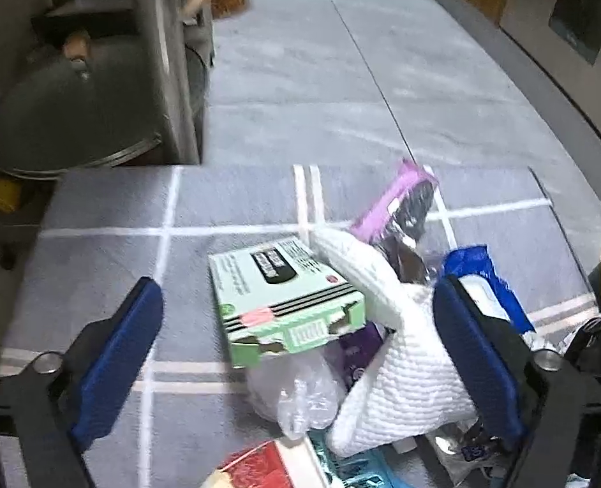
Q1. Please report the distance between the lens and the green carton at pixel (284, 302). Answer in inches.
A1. 8.1 inches.

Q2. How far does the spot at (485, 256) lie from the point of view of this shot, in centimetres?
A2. 29.5 centimetres.

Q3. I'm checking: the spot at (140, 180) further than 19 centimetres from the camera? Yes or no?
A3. Yes.

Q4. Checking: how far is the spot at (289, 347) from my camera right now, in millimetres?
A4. 185 millimetres.

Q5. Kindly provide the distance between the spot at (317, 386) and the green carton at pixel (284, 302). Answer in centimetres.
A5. 4.9 centimetres.

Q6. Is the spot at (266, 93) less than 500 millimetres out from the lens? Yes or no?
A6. No.

